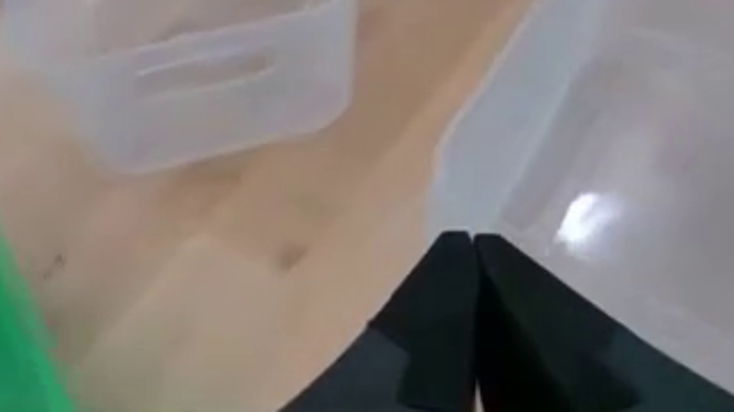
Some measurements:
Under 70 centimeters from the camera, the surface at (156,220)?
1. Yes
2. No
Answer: 1.
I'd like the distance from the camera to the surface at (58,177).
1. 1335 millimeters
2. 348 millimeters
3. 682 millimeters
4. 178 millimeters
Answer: 2.
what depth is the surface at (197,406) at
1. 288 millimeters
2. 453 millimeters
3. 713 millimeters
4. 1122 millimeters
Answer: 1.
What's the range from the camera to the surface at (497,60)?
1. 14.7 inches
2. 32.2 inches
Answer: 1.
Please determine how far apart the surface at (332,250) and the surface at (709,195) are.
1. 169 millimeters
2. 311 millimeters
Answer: 1.
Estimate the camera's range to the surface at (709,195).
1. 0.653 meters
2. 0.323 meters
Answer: 2.
